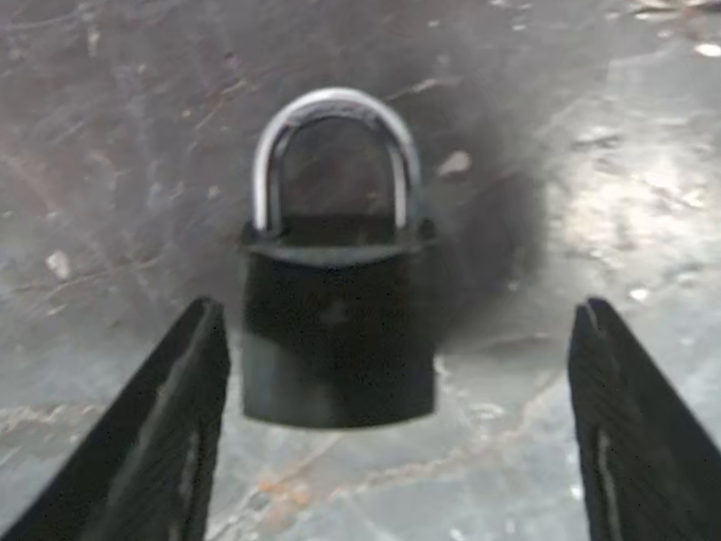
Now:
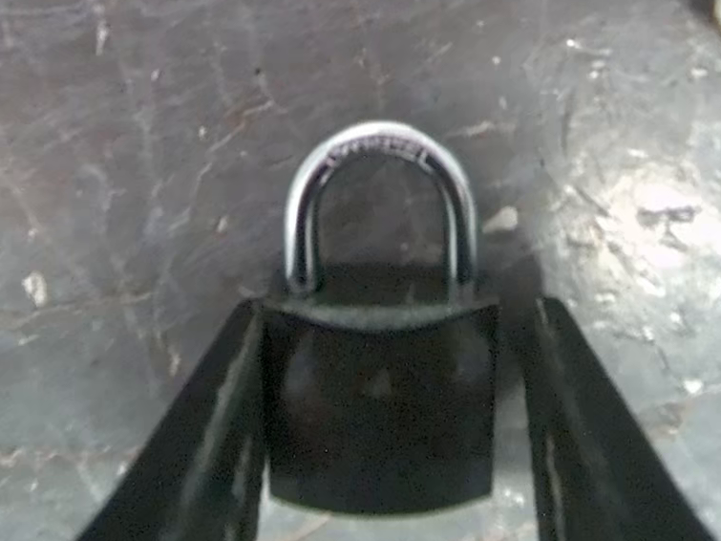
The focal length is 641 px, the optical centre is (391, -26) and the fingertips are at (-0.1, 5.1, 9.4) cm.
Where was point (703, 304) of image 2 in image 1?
[639, 220]
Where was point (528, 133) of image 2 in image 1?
[469, 84]
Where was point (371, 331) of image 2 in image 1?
[326, 266]
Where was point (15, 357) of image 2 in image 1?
[47, 326]
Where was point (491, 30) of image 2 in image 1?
out of view
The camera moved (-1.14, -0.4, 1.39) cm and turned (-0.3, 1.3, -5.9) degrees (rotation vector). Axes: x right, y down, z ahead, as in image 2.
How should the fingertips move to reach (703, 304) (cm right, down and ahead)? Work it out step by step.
Match in image 1: (639, 220)
Lens distortion: small
With the camera's turn undone = (639, 220) rotated by (0.3, -1.3, 5.9) degrees = (596, 237)
Parallax in x = 596 − 703 = -107 px
Pixels from centre = 596 − 391 = 205 px
Depth = (focal length × move right − pixels from centre × move ahead) / parallax = (641 × (-1.14) − 205 × 1.39) / (-107) = (-730.74 − 284.95) / (-107) = -1015.69 / (-107) = 9.5 cm
Right of the camera ≈ 4.6 cm
Down from the camera ≈ 4.6 cm
Offset = (right, down, depth) − fingertips = (4.6, 4.6, 9.5) − (-0.1, 5.1, 9.4) = (4.7, -0.5, 0.1) cm
Is that point where the fingertips would close? maybe
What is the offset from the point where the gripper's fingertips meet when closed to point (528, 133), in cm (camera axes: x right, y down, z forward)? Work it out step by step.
Match in image 1: (469, 84)
Lens distortion: small
With the camera's turn undone = (469, 84) rotated by (0.3, -1.3, 5.9) degrees = (443, 87)
Parallax in x = 443 − 528 = -85 px
Pixels from centre = 443 − 391 = 52 px
Depth = (focal length × move right − pixels from centre × move ahead) / parallax = (641 × (-1.14) − 52 × 1.39) / (-85) = (-730.74 − 72.28) / (-85) = -803.02 / (-85) = 9.4 cm
Right of the camera = (x − centre x) × depth / focal length = (528 − 391) × 9.4 / 641 = 2.0 cm
Down from the camera = (y − centre y) × depth / focal length = (133 − (-26)) × 9.4 / 641 = 2.3 cm
Offset = (right, down, depth) − fingertips = (2.0, 2.3, 9.4) − (-0.1, 5.1, 9.4) = (2.1, -2.8, 0.0) cm
Is that point where the fingertips would close? no
